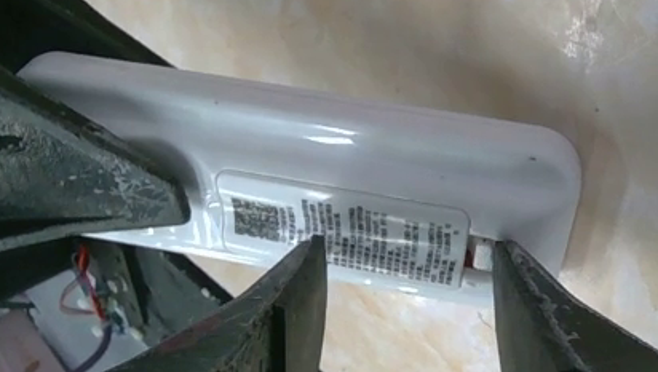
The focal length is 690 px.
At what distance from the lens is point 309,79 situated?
21.8 cm

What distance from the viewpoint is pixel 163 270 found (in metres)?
0.415

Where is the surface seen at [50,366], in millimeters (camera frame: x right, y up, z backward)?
(-313, -205, -844)

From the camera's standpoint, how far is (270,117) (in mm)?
150

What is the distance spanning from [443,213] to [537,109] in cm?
3.3

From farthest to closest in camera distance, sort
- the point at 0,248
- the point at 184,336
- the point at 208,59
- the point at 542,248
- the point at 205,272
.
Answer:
1. the point at 205,272
2. the point at 208,59
3. the point at 0,248
4. the point at 542,248
5. the point at 184,336

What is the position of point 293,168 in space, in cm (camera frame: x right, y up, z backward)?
(-0.7, 0.4, -15.0)

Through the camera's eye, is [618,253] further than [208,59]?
No

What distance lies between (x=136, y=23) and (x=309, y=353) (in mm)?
216

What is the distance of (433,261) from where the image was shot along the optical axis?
150mm

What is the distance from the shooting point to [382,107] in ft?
0.489

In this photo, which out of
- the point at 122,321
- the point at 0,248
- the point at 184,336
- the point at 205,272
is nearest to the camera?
the point at 184,336

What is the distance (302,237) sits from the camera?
0.517ft

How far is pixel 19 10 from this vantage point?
0.559ft

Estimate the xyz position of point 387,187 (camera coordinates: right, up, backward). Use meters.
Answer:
(0.013, 0.000, -0.146)

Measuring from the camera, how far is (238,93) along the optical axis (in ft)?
0.504

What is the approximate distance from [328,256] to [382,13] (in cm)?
6.5

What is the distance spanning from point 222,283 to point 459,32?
230 millimetres

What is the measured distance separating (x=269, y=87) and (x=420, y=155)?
38mm

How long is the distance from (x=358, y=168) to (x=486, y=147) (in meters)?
0.027

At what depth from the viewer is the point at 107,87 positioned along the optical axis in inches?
6.14

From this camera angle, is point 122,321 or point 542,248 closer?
point 542,248

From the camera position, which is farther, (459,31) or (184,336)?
(459,31)
